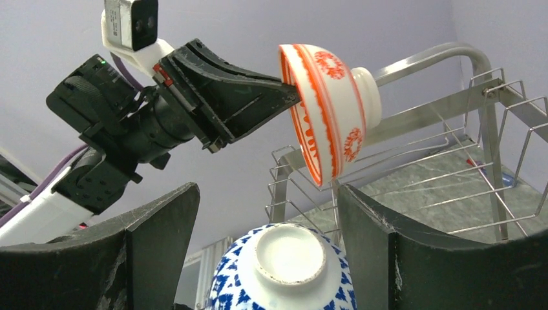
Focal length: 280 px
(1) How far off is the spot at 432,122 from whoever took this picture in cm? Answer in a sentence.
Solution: That's 31.1 cm.
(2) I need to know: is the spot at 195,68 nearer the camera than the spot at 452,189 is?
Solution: yes
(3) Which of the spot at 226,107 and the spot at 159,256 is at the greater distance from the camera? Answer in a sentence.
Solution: The spot at 226,107 is the more distant one.
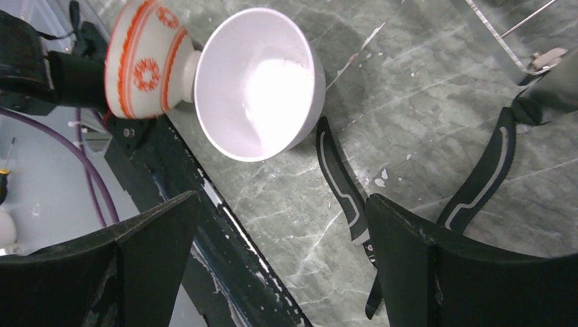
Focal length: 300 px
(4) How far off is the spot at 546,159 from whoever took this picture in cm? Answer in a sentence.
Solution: That's 17.6 cm.
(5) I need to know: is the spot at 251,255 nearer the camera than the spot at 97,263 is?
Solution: no
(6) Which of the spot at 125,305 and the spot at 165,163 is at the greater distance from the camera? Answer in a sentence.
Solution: The spot at 165,163 is the more distant one.
